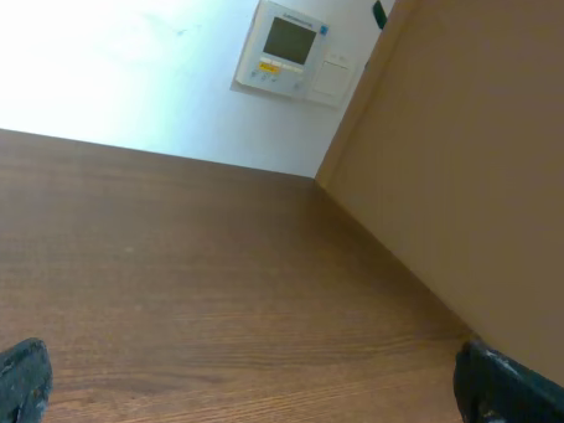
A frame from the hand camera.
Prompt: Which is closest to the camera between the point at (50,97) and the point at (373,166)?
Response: The point at (50,97)

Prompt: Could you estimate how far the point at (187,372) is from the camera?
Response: 30.1 centimeters

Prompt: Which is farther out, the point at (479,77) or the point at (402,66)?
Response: The point at (402,66)

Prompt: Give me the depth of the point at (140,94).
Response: 57.4 centimeters

